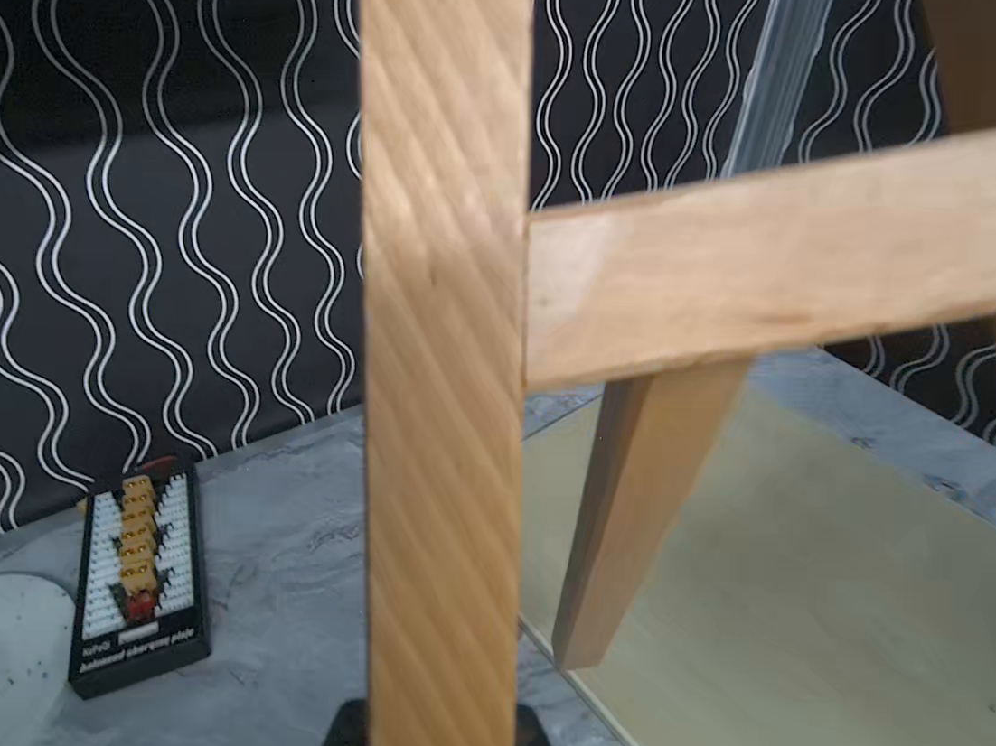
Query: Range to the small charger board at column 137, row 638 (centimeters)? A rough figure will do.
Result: Its depth is about 33 centimeters.
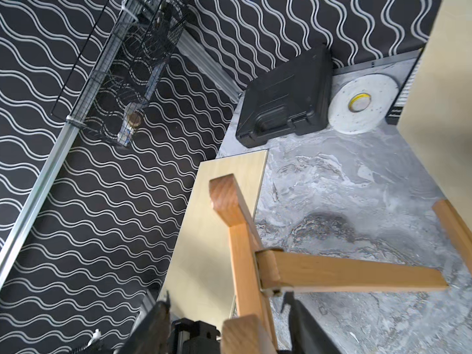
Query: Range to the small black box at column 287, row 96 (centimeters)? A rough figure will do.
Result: Its depth is about 51 centimeters.
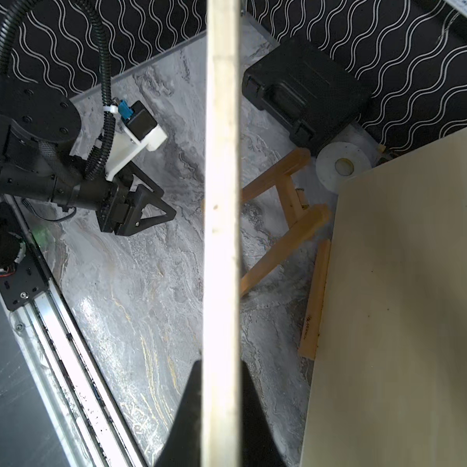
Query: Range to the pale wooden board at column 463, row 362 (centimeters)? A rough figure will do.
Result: Its depth is about 26 centimeters.
